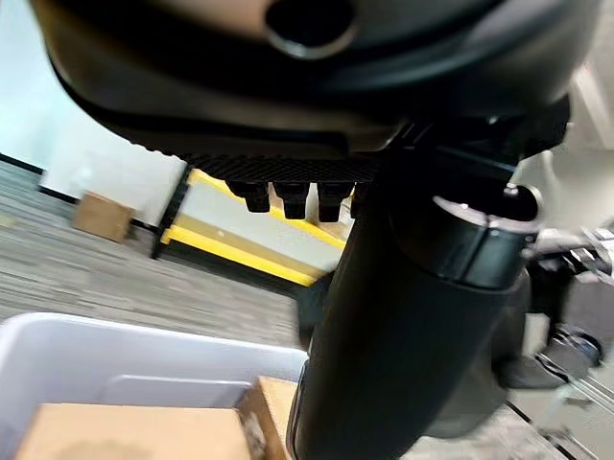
Looking through the camera, the spot at (461, 313) is about 63 millimetres away.
Straight-line distance, the spot at (409, 237) to the spot at (444, 369): 34 millimetres.
The actual distance between the spot at (461, 313) and the spot at (311, 410) is close to 58 millimetres.
Of the spot at (272, 178) and the spot at (522, 136), the shallower in depth is the spot at (522, 136).
